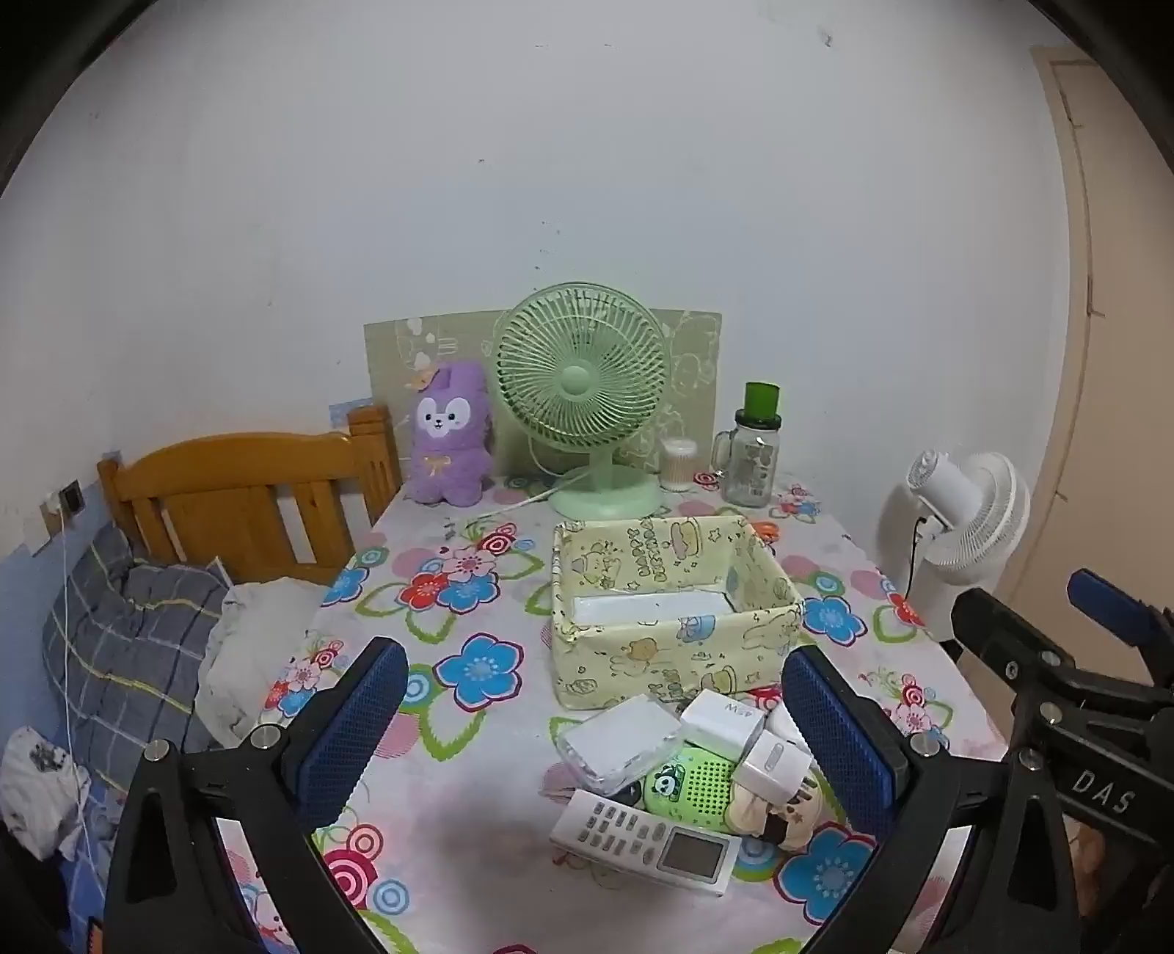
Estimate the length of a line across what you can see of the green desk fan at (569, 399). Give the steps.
Real span ≈ 20.3 cm
Opposite edges: (498, 396), (659, 405)
Span in the image = √((659 - 498)² + (405 - 396)²) = 161 px
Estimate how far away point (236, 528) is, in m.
0.767
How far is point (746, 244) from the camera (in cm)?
62.1
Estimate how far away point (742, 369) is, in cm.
72.6
